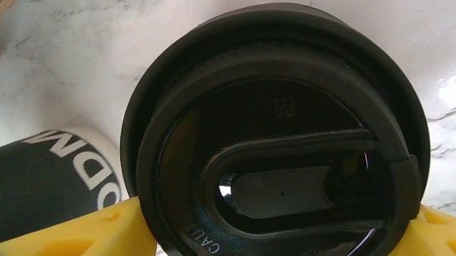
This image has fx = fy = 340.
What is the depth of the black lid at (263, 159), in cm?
8.7
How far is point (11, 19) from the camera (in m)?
0.185
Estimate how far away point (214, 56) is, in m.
0.086
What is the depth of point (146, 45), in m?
0.169
